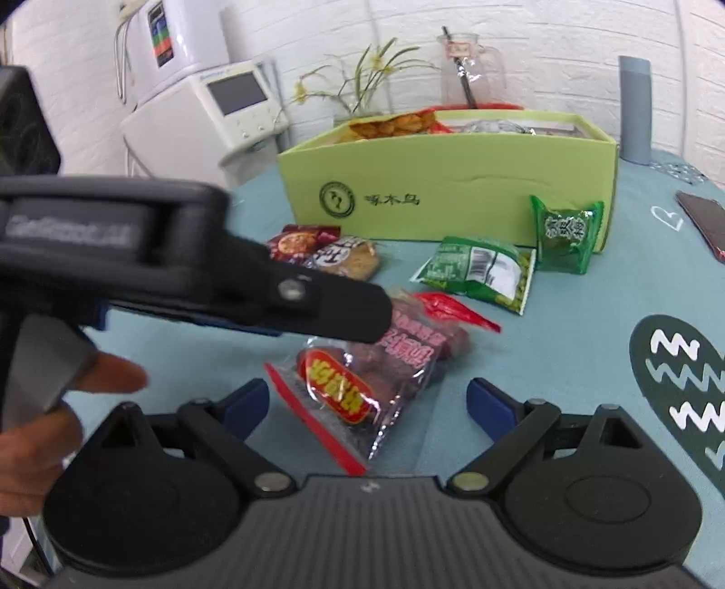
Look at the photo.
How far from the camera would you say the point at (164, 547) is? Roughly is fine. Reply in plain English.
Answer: The estimated depth of the point at (164, 547) from the camera is 3 centimeters.
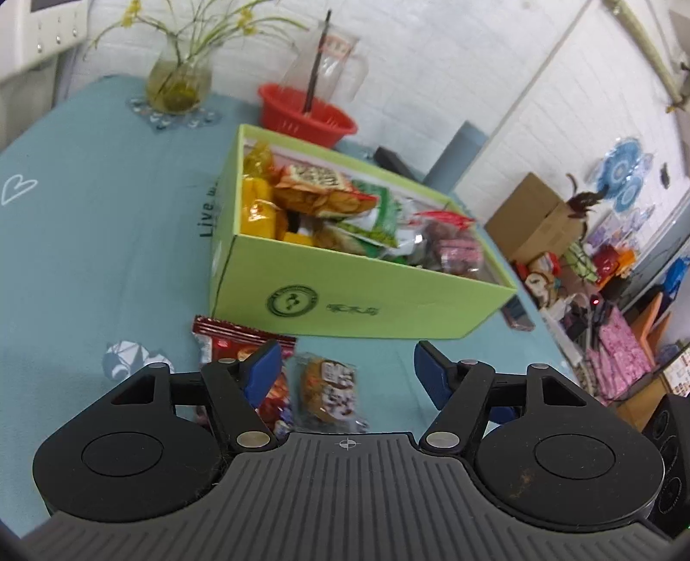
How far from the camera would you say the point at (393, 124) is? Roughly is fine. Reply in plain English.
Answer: The estimated depth of the point at (393, 124) from the camera is 67 centimeters.
